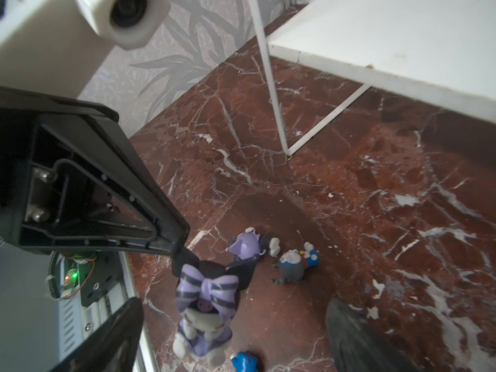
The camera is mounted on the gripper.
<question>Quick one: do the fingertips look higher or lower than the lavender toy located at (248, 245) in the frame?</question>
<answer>lower</answer>
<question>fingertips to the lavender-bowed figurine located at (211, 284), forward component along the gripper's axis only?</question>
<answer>1.1 cm</answer>
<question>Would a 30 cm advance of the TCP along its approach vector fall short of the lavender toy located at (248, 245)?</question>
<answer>no</answer>
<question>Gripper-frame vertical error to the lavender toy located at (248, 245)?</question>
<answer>down 8.1 cm</answer>
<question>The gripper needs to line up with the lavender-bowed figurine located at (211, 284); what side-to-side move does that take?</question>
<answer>left 0.9 cm</answer>
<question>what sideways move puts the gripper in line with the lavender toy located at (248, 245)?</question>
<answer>right 2.2 cm</answer>
